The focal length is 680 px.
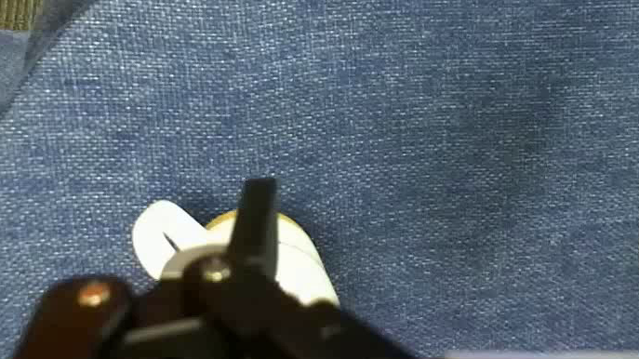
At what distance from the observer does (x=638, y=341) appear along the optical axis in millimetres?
542

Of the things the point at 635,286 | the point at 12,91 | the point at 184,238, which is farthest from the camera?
the point at 12,91

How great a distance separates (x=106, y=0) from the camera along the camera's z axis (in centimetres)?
38.5

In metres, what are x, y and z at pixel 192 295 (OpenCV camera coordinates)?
(-0.020, 0.018, 0.112)

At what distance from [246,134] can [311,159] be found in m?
0.04

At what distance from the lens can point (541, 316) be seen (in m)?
0.52

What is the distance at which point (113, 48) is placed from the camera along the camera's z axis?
0.39 m

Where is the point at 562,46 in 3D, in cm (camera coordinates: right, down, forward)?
(16.3, -9.0, 44.9)

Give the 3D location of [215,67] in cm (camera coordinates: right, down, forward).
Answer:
(-6.3, -6.8, 40.8)

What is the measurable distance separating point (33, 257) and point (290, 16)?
0.706 ft

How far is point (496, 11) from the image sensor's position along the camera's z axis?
433 mm

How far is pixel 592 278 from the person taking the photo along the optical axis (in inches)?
20.24

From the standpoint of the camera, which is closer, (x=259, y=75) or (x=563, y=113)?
(x=259, y=75)

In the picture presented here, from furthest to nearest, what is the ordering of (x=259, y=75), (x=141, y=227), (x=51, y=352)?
(x=259, y=75), (x=141, y=227), (x=51, y=352)

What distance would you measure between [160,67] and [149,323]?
0.31 m

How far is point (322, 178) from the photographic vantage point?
17.56 inches

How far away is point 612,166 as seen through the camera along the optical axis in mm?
487

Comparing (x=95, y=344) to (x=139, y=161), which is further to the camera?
(x=139, y=161)

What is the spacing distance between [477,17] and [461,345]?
0.24 metres

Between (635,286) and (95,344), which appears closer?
(95,344)

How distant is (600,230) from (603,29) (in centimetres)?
14.8

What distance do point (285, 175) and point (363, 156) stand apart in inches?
2.07

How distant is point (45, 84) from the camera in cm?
39.1
